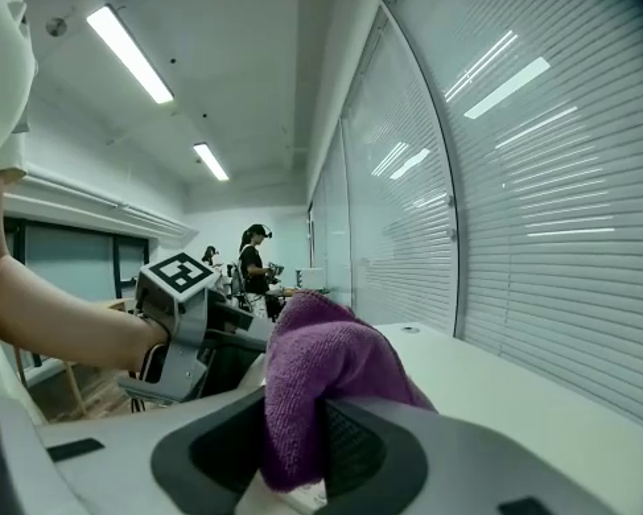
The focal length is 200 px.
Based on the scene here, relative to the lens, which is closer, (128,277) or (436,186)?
(436,186)

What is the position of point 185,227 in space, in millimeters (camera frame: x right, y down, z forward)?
(-3015, -753, 3881)

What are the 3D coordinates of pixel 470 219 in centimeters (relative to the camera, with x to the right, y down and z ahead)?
(45.3, -12.3, 55.2)

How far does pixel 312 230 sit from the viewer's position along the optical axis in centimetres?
433.9

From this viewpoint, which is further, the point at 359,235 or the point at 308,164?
the point at 308,164

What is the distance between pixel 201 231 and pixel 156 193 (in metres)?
1.440

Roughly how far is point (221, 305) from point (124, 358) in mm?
116

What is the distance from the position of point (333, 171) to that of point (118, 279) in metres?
3.862

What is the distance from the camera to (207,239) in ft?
14.493

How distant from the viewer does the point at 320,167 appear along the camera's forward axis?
2850mm

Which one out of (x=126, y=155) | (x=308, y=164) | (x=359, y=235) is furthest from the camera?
(x=308, y=164)

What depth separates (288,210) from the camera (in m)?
4.745

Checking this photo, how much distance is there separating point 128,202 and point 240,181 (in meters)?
2.827

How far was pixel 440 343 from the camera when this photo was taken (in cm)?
51.9

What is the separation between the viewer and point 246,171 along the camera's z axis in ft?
14.790

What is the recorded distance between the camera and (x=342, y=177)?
6.027 ft

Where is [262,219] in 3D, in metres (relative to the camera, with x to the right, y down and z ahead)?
(-1.399, -0.925, 4.640)

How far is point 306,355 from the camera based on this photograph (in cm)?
8.4

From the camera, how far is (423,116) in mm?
688

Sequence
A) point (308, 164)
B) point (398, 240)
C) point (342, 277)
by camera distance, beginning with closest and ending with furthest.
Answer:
point (398, 240)
point (342, 277)
point (308, 164)

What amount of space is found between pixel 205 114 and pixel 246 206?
2.341 m

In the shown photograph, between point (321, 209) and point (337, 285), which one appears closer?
point (337, 285)

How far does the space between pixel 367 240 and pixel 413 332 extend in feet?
2.613
